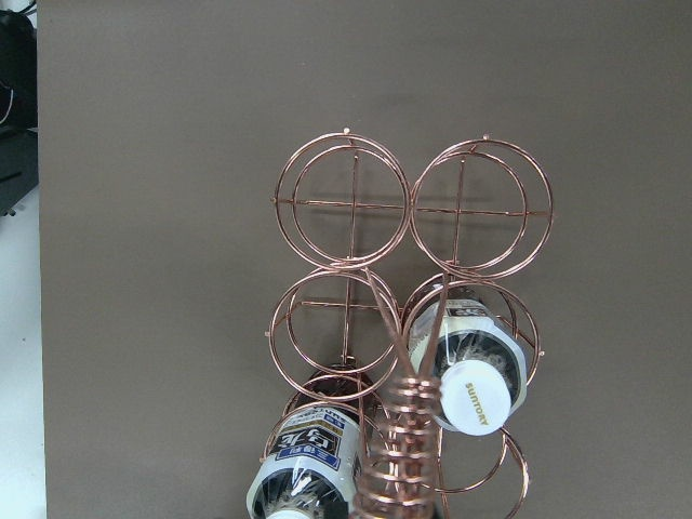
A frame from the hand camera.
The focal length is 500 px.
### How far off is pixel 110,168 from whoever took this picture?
45.0 cm

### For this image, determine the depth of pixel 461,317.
29.2 cm

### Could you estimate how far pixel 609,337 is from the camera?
44.3 cm

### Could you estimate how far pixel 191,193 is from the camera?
44.9 cm

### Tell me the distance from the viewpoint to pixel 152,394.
45.9 cm

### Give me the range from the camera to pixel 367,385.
43.3 cm

